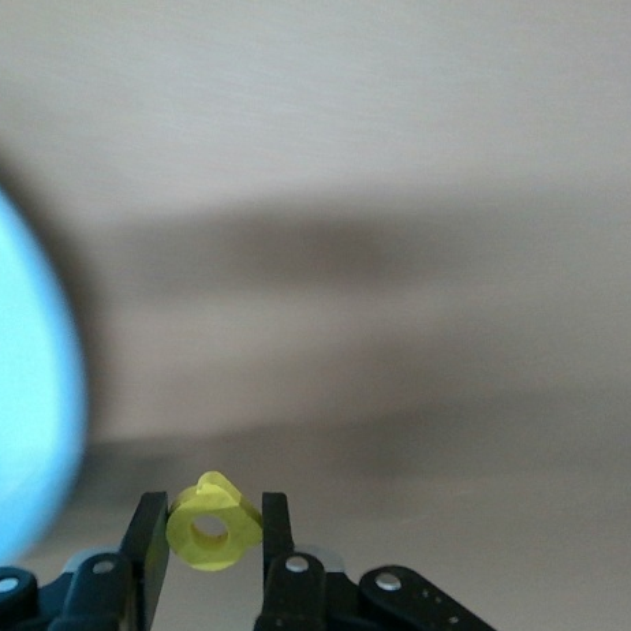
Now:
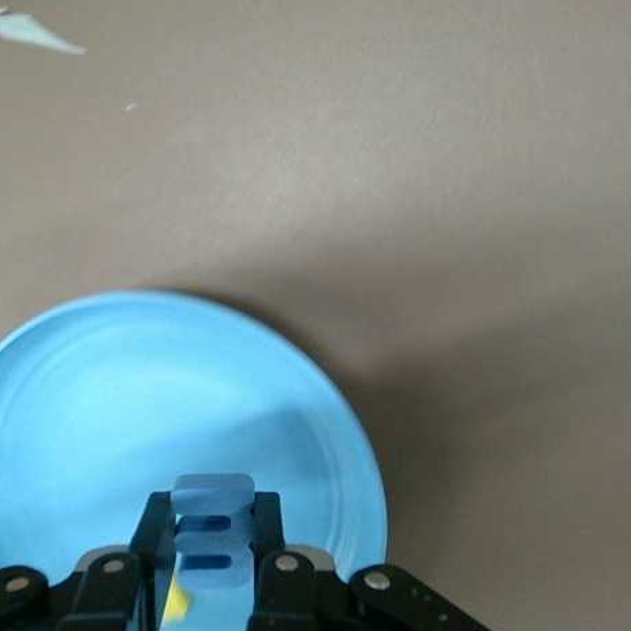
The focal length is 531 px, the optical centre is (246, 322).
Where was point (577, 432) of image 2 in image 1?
[331, 373]
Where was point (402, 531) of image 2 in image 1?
[122, 449]
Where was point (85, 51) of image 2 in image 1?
out of view
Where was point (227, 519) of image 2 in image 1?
moved
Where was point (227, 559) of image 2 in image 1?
moved
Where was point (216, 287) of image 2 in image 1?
out of view
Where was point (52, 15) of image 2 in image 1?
out of view
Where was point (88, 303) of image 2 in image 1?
out of view
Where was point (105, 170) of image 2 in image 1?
out of view
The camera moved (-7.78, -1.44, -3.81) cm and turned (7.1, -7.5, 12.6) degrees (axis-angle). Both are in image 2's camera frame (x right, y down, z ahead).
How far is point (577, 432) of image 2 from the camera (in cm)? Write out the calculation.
Match in image 1: (331, 373)
Lens distortion: small
With the camera's turn undone = (331, 373) rotated by (-7.1, 7.5, -12.6) degrees = (423, 414)
Parallax in x = 423 - 577 = -154 px
Pixels from centre = 423 - 246 = 177 px
Depth = (focal length * move right - pixels from centre * move ahead) / parallax = (531 * (-7.78) - 177 * (-3.81)) / (-154) = (-4131.18 - (-674.37)) / (-154) = -3456.81 / (-154) = 22.4 cm
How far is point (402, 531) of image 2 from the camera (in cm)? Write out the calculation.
Match in image 1: (122, 449)
Lens distortion: small
With the camera's turn undone = (122, 449) rotated by (-7.1, 7.5, -12.6) degrees = (228, 535)
Parallax in x = 228 - 402 = -174 px
Pixels from centre = 228 - 246 = -18 px
Depth = (focal length * move right - pixels from centre * move ahead) / parallax = (531 * (-7.78) - (-18) * (-3.81)) / (-174) = (-4131.18 - 68.58) / (-174) = -4199.76 / (-174) = 24.1 cm
